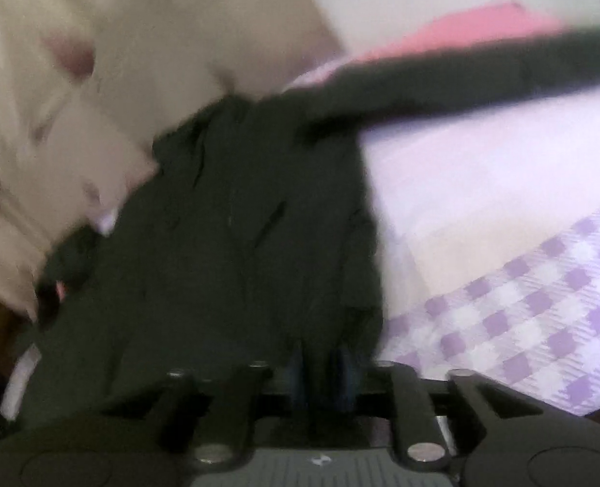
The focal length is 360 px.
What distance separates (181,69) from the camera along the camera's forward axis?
0.630 meters

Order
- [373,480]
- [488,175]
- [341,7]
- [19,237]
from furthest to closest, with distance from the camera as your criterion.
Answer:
[19,237] → [341,7] → [488,175] → [373,480]

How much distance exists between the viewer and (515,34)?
0.346 meters

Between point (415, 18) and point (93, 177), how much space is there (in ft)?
2.662

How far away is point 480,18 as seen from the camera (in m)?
0.460

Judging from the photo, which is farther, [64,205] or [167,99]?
[64,205]

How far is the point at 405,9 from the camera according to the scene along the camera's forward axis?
0.536 m

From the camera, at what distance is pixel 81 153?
757mm

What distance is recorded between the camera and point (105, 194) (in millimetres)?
839

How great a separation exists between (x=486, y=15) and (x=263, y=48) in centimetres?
39.6

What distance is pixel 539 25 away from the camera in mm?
332

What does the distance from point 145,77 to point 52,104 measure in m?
0.282

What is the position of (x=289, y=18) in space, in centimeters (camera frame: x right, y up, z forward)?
(-2.7, 40.7, 55.9)

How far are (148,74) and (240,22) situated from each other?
0.708 feet

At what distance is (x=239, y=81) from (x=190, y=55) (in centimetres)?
10.9

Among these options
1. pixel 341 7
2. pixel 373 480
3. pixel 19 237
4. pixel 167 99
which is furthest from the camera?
pixel 19 237

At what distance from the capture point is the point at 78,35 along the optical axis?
0.533 m

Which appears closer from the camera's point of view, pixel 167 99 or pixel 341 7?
pixel 341 7

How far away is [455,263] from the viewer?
0.689ft

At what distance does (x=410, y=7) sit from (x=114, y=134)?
0.675 m

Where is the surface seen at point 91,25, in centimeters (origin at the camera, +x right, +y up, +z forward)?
(-42.2, 44.1, 53.2)

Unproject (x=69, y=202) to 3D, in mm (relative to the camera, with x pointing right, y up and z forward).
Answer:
(-625, 122, 830)
